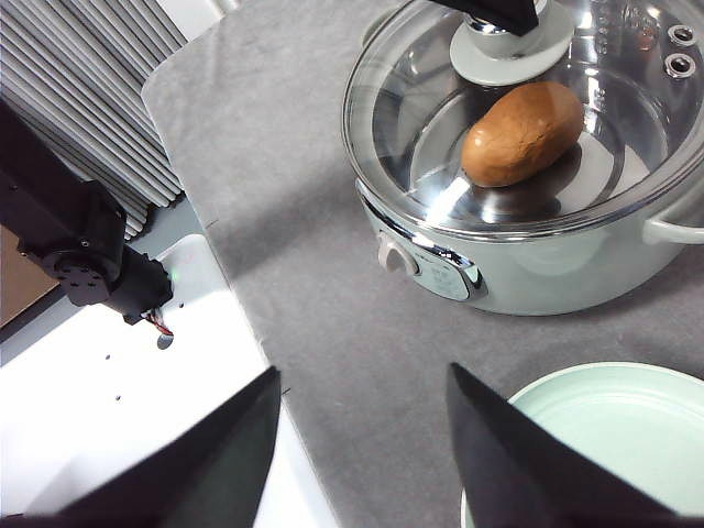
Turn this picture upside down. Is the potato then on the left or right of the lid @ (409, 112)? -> Left
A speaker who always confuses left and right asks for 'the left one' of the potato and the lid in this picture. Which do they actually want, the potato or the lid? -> The potato
